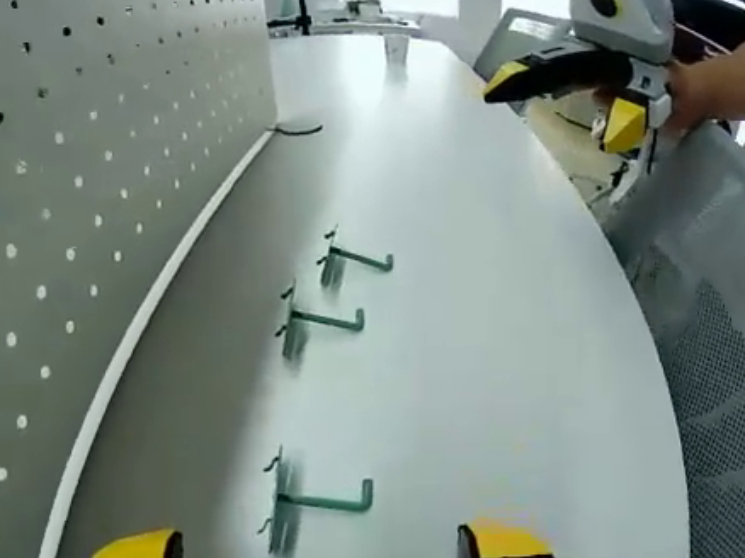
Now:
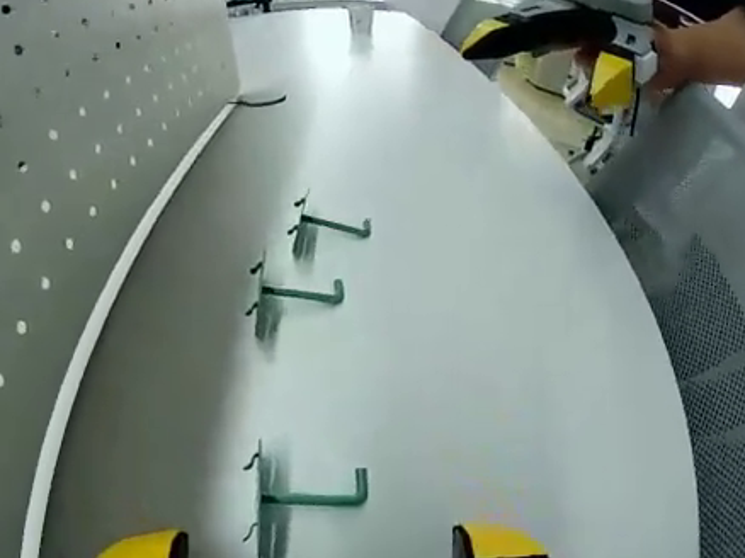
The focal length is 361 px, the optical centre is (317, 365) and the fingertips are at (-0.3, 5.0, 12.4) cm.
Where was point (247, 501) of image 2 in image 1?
[264, 499]
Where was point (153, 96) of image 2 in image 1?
[198, 122]
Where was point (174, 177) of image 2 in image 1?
[212, 203]
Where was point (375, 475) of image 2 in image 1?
[381, 485]
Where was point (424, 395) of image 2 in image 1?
[433, 417]
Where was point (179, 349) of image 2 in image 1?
[212, 363]
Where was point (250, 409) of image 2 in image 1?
[275, 420]
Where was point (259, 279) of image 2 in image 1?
[289, 304]
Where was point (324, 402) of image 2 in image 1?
[340, 418]
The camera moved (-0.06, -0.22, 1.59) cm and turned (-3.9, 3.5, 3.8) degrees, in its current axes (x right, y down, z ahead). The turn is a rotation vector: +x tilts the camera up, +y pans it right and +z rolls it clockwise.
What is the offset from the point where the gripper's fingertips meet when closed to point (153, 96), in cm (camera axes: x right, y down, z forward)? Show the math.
Match in image 1: (198, 122)
Lens distortion: too large to triangulate
Depth ≈ 17.7 cm
Right of the camera ≈ -11.3 cm
Down from the camera ≈ -18.5 cm
Offset = (right, down, depth) - fingertips = (-11.3, -18.5, 17.7) - (-0.3, 5.0, 12.4) = (-11.0, -23.5, 5.3) cm
Between the fingers? no
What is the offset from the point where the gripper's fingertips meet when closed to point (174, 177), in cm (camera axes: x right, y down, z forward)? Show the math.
Match in image 1: (212, 203)
Lens distortion: too large to triangulate
Depth ≈ 23.4 cm
Right of the camera ≈ -11.0 cm
Down from the camera ≈ -14.4 cm
Offset = (right, down, depth) - fingertips = (-11.0, -14.4, 23.4) - (-0.3, 5.0, 12.4) = (-10.7, -19.4, 11.0) cm
Between the fingers? no
